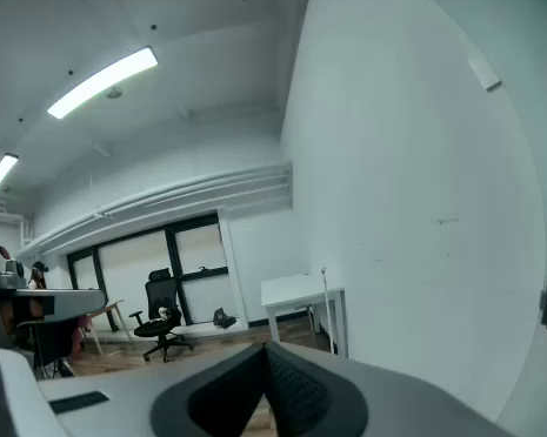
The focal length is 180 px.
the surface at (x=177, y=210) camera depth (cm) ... 244.1
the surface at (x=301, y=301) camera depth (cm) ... 115.7
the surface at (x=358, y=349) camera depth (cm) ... 99.0
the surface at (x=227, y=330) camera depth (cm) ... 220.7
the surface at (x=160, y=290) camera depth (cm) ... 214.1
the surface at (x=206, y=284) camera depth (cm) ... 257.2
